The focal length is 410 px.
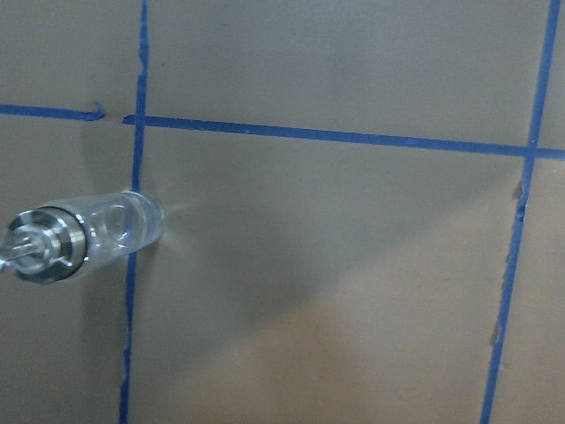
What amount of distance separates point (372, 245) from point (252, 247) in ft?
0.415

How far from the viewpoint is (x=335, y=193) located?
16.79 inches

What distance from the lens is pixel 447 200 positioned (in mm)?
423

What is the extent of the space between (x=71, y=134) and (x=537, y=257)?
1.661ft

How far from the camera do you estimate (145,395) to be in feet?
1.513

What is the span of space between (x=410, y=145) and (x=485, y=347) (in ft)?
0.765

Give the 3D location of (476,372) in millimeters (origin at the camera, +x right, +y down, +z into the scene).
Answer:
(210, 176, 444)

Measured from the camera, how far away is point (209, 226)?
17.16 inches

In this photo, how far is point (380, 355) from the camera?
446 millimetres

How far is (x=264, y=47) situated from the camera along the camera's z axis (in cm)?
41.1

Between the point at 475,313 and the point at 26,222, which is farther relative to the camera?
the point at 475,313

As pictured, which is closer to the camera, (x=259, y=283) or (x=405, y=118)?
(x=405, y=118)

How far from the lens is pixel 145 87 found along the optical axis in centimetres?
42.1

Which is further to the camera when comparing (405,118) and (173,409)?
(173,409)

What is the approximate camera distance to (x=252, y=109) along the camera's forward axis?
0.419 m

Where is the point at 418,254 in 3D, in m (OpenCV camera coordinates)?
(0.142, 0.047, 0.431)

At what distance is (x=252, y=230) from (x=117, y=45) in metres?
0.234

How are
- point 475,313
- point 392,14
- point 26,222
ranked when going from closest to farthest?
point 26,222 → point 392,14 → point 475,313

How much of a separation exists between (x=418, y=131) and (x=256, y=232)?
0.646ft

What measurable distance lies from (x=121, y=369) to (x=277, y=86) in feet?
1.164

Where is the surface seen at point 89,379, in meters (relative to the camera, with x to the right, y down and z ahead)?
(-0.219, 0.191, 0.461)

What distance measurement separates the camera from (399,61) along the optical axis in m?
0.408

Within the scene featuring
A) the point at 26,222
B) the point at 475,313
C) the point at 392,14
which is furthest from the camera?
the point at 475,313
